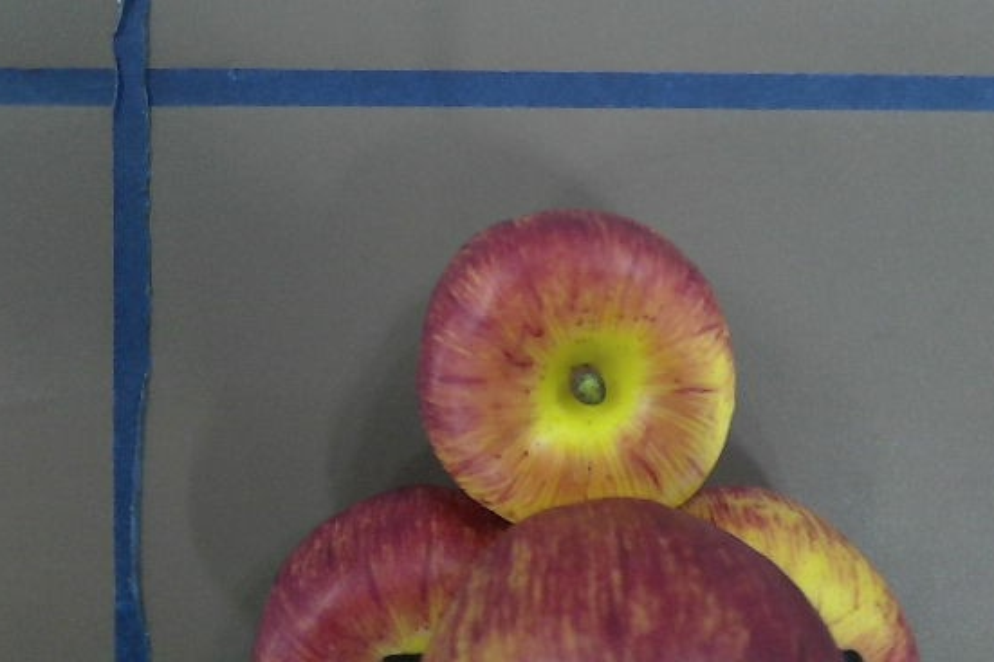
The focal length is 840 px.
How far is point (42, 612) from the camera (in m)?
0.216
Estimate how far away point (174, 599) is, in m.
0.218
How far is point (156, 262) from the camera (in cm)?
21.6
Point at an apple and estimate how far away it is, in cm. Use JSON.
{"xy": [578, 368], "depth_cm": 16.3}
